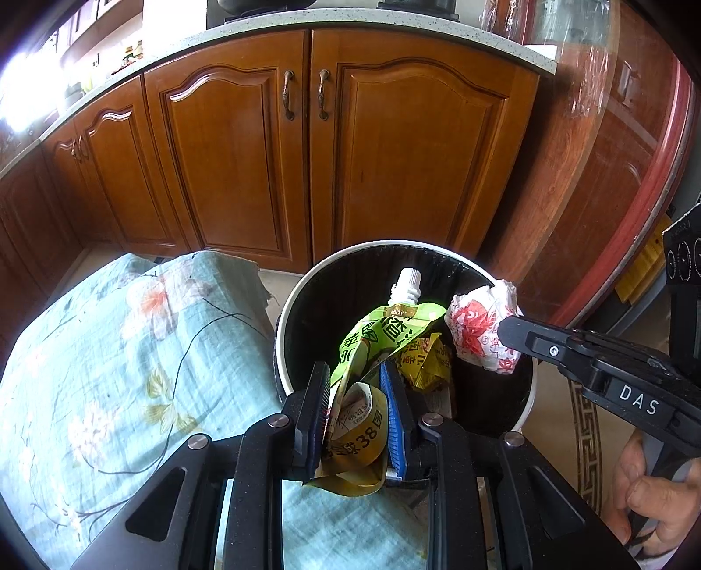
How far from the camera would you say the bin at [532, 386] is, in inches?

6.5 in

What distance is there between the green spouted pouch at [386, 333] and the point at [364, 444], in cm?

5.5 cm

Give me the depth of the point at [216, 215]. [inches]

27.0 in

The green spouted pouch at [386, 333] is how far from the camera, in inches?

5.2 in

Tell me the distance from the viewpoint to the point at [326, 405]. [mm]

102 mm

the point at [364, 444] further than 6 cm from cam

yes

